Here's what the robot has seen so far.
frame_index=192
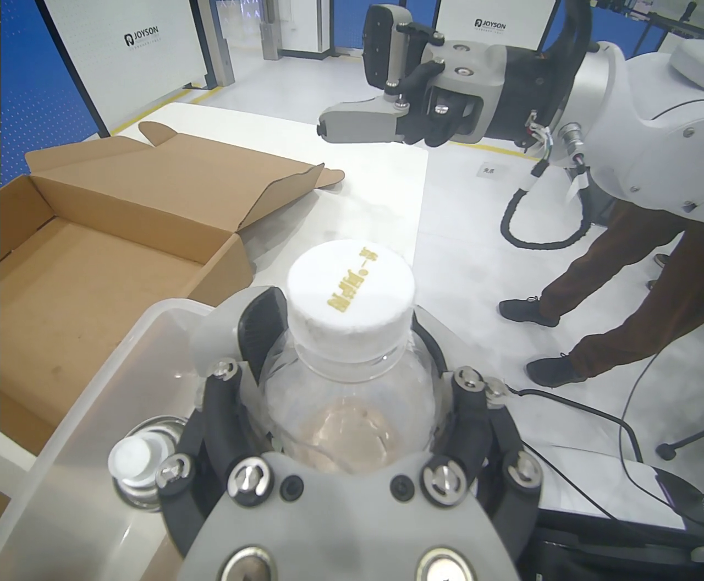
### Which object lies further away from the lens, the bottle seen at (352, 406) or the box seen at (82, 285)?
The box

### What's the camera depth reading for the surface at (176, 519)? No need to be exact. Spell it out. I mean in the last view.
Sixty millimetres

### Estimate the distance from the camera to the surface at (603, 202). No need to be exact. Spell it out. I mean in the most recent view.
One thousand five hundred fifty millimetres

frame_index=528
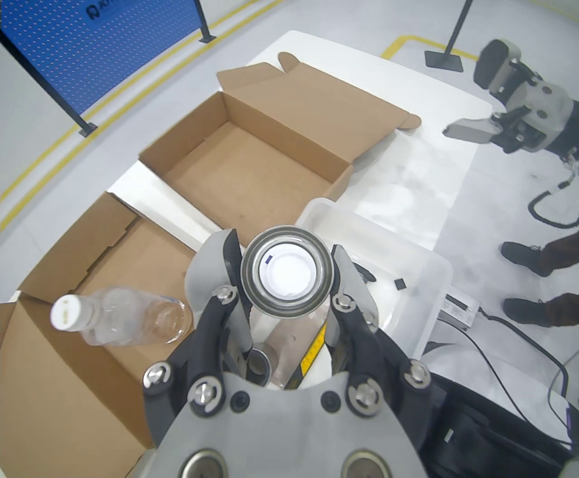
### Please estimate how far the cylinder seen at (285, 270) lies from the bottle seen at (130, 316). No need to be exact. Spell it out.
Two hundred millimetres

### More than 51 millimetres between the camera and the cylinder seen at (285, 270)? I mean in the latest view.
Yes

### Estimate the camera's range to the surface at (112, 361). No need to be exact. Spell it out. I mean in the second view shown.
Three hundred fourteen millimetres

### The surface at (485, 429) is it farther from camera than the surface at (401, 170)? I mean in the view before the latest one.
No

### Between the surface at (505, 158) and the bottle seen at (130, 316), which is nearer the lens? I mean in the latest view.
The bottle seen at (130, 316)

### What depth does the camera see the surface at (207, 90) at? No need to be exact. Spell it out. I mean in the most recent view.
One thousand seven hundred eighty-five millimetres

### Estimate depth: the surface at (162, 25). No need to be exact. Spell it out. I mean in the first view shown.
Two thousand forty-five millimetres

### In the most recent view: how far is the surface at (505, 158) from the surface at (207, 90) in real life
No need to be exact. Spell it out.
Two thousand two hundred forty-two millimetres

